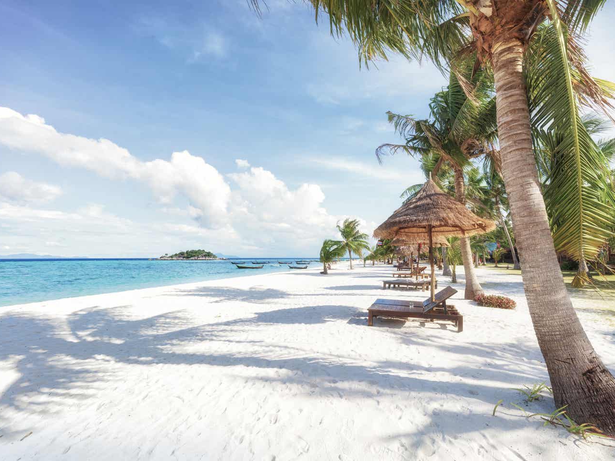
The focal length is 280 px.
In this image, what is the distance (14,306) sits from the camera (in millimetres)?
10478

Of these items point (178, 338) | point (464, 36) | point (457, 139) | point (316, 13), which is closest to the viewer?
point (316, 13)

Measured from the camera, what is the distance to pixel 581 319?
712 cm

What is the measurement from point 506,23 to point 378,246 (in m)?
37.4

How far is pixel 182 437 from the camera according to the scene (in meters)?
2.79

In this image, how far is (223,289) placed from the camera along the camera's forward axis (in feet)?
49.6

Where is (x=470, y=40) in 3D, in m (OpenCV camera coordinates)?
(2.79, -3.26, 4.76)

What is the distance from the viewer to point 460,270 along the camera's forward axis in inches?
1190

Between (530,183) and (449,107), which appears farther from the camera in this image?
(449,107)

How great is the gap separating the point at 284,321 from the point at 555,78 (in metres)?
6.83

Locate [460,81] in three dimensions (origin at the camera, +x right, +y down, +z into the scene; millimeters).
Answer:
(2353, -2283, 4267)

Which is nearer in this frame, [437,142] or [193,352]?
[193,352]

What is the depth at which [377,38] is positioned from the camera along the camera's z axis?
13.3 feet

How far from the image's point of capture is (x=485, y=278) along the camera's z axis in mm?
19258

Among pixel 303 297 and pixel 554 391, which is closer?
pixel 554 391

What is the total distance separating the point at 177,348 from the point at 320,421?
3.64m

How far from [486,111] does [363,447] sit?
9001mm

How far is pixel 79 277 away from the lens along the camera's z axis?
3276 centimetres

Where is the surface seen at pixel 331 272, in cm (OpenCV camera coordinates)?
(275, 482, 3192)

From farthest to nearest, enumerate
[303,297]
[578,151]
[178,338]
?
[303,297]
[178,338]
[578,151]

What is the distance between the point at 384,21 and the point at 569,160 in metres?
3.00

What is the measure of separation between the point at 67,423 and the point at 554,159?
629 centimetres

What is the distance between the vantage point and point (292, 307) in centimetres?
940
